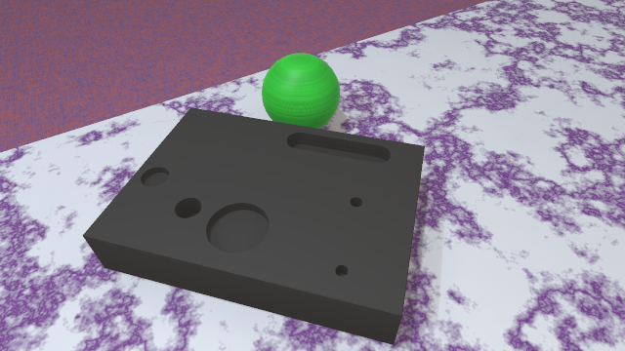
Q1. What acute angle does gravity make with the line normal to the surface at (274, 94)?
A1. About 64°.

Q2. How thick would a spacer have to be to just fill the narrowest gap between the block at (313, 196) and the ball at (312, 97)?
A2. About 1.1cm.

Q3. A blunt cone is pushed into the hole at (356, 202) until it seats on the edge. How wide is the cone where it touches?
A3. About 0.8cm.

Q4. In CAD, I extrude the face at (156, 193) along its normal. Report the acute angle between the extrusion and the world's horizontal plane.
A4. About 90°.

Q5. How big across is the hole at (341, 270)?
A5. About 0.7cm.

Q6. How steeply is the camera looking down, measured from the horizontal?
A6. About 45°.

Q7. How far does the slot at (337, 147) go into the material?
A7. About 1.2cm.

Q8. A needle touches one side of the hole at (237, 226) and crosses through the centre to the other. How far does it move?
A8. About 3.8cm.

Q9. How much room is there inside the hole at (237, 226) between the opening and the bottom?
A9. About 0.7cm.

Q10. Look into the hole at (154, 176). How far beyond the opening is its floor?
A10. About 0.5cm.

